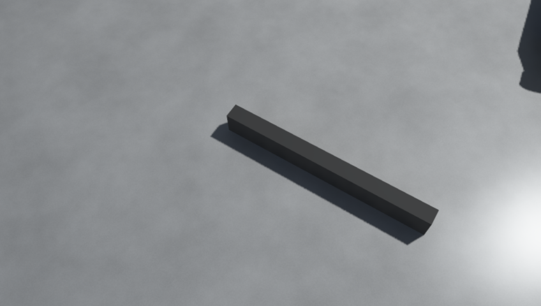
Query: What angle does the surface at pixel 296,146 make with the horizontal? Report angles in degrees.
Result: 0°
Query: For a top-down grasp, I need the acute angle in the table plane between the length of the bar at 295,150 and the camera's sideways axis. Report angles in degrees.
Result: 32°
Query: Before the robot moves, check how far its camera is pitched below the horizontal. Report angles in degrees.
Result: 60°
